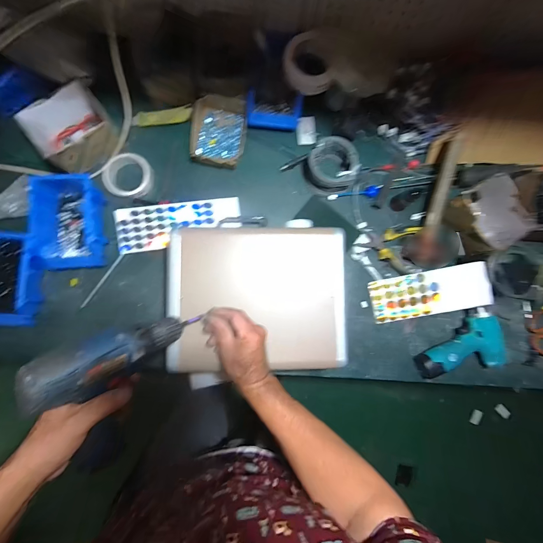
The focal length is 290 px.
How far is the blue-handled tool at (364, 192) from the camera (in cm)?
67.7
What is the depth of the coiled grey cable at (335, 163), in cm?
64.7
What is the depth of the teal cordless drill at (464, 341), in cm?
65.8
